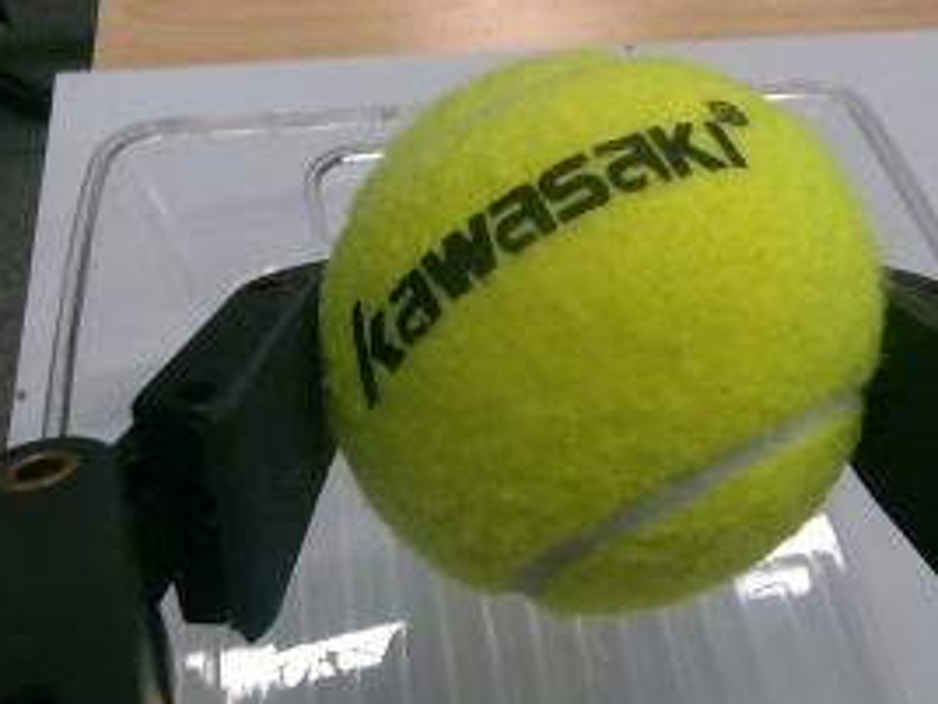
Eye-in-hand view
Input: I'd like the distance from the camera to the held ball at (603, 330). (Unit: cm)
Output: 6.0 centimeters.
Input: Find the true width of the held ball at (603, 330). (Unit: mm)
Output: 53 millimeters.
